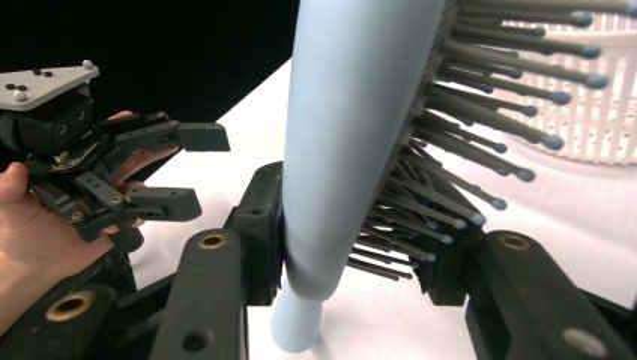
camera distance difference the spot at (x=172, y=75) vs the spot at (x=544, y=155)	833 mm
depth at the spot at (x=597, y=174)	198 mm
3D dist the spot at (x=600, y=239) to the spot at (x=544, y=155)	69 mm
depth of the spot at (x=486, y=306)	69 mm
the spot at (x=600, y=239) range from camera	175 mm
